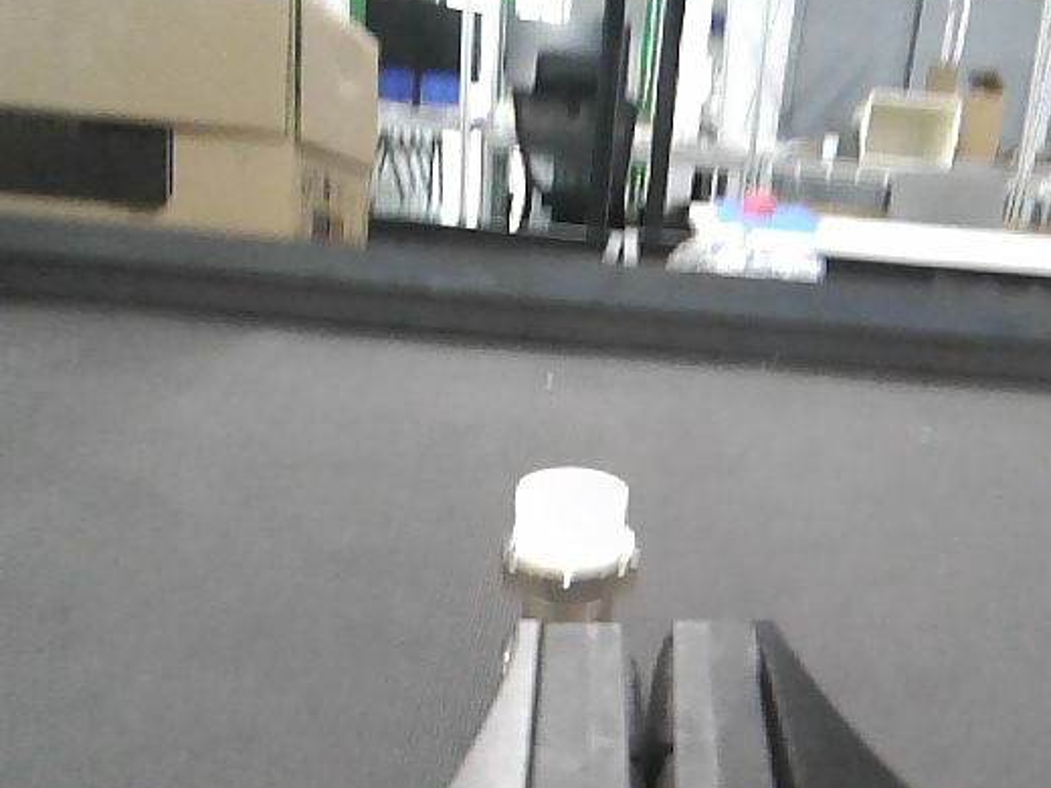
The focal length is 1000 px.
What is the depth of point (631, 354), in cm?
94.9
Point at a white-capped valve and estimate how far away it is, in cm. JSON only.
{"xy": [568, 536], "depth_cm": 34.6}
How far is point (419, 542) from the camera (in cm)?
53.4
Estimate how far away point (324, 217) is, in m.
1.021
